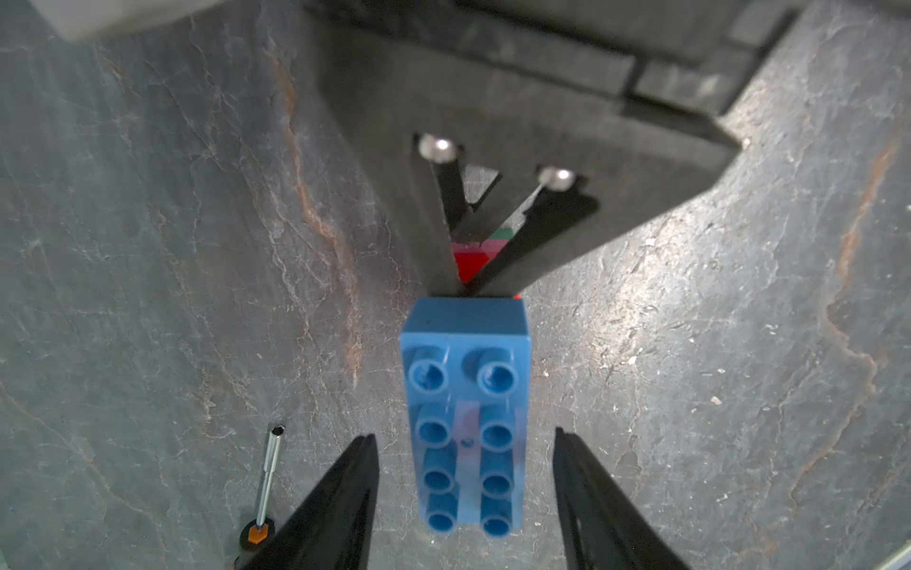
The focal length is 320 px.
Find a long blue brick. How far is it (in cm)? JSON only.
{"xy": [466, 395], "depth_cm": 8.2}
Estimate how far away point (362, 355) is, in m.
0.198
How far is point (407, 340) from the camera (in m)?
0.080
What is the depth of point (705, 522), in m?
0.214
